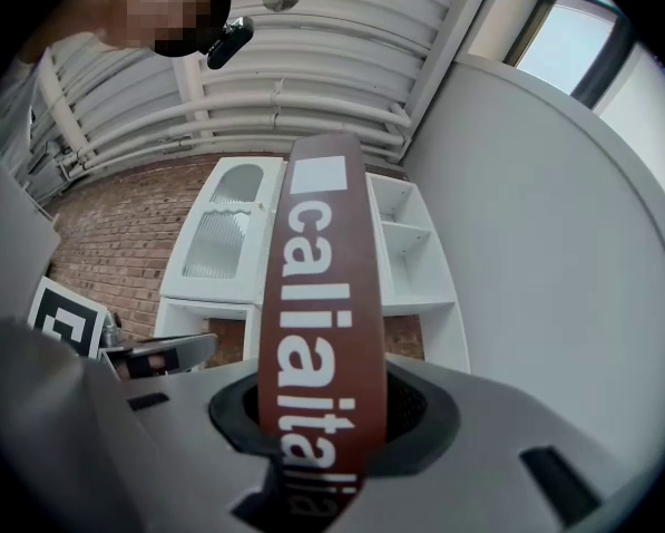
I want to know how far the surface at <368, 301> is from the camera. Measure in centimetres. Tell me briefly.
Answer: The depth is 6 centimetres.
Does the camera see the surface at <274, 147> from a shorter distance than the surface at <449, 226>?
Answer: No.
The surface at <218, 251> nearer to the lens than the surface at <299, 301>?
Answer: No.
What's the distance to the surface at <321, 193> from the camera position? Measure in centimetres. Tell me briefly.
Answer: It's about 8 centimetres away.
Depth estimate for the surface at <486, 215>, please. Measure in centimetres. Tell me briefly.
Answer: 68 centimetres from the camera.
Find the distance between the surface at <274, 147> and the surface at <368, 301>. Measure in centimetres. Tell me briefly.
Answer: I get 158 centimetres.
